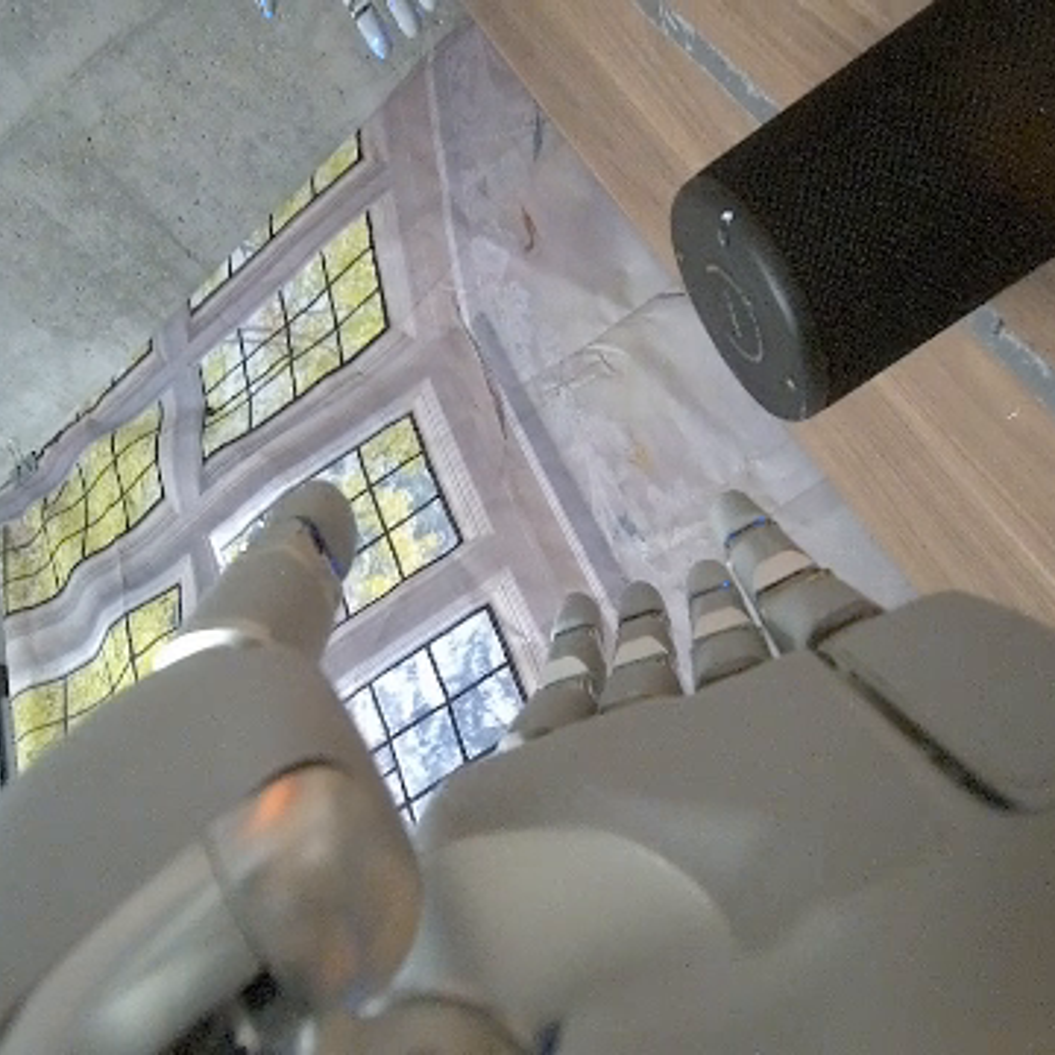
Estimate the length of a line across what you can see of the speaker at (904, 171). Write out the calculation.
True size ≈ 7.4 cm
Opposite edges: (839, 71), (990, 301)
Size in pixels = √((990 - 839)² + (301 - 71)²) = 275 px
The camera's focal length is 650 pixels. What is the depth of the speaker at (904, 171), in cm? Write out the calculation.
Distance from the camera = focal length · true size / size in pixels = 650 · 7.4 / 275 = 17.5 cm
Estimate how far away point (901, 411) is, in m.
0.362
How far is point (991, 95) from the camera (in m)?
0.171
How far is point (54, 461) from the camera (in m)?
0.937
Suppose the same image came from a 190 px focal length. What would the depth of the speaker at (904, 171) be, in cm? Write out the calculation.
Distance from the camera = focal length · true size / size in pixels = 190 · 7.4 / 275 = 5.1 cm
